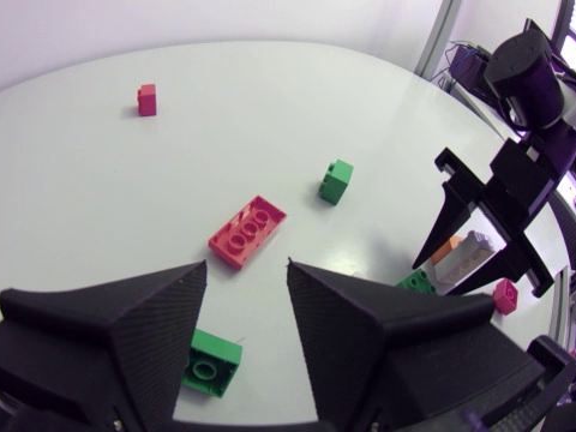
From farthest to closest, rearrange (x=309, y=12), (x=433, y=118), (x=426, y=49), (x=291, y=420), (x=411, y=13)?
1. (x=411, y=13)
2. (x=426, y=49)
3. (x=309, y=12)
4. (x=433, y=118)
5. (x=291, y=420)

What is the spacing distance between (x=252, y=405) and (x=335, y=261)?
13.4cm

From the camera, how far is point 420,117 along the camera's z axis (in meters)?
0.521

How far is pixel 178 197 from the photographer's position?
0.227 metres

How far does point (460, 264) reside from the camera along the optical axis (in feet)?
0.728

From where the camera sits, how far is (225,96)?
1.172 feet

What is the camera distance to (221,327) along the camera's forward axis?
6.74 inches

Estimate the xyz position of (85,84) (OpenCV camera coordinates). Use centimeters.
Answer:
(-31.2, -20.6, 30.5)

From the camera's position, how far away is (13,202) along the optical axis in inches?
6.40

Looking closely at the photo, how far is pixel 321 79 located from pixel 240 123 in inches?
10.16

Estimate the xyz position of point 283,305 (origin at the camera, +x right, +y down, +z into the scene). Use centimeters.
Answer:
(-0.2, 6.6, 19.4)

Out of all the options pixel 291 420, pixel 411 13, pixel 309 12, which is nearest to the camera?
pixel 291 420

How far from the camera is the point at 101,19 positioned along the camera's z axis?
0.325 m

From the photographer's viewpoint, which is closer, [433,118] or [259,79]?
[259,79]

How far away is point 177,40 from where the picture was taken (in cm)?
47.4

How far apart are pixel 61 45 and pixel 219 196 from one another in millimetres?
471

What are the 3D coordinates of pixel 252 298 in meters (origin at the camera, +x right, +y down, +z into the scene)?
(-0.024, 0.060, 0.191)

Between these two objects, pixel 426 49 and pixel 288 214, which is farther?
pixel 426 49

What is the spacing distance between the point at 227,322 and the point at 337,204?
0.522ft

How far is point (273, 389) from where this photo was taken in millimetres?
154

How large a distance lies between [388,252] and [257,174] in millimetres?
152

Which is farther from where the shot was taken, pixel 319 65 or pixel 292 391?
pixel 319 65

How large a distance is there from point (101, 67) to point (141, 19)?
143 mm
